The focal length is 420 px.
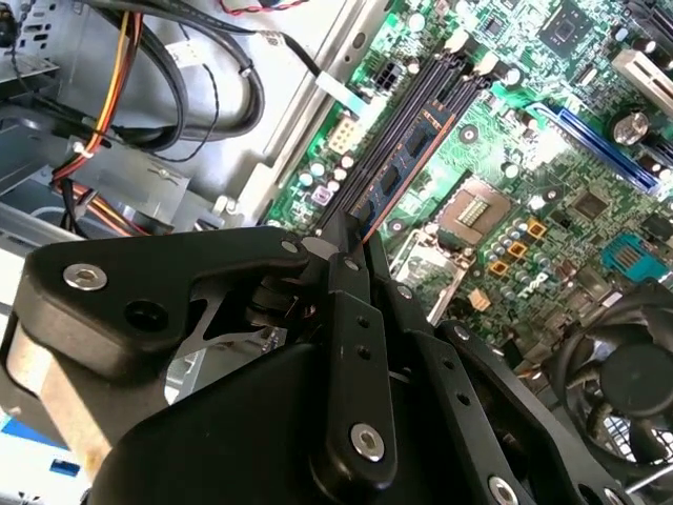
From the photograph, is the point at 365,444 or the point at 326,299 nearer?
the point at 365,444

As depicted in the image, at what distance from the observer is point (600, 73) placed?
239 millimetres

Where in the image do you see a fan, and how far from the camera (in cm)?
(631, 378), 23.8 cm

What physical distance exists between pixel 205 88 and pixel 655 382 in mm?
308

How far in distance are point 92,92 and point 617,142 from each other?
323 mm

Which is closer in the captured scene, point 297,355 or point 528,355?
point 297,355

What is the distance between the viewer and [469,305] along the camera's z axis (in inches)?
12.82

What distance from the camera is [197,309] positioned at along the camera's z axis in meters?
0.092

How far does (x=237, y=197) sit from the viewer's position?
11.38 inches

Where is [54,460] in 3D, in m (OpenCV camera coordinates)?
(-0.114, 0.085, 0.167)

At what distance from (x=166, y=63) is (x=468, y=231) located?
21.2cm

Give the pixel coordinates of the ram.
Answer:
(405, 158)

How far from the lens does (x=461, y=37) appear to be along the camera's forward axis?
8.34 inches

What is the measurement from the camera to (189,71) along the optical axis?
245mm

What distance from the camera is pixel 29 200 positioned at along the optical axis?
0.254 metres

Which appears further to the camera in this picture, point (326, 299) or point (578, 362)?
point (578, 362)

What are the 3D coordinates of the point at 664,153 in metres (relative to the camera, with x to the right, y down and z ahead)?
(0.208, -0.062, 0.260)

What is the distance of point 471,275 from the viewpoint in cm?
31.2

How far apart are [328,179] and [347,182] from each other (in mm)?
12
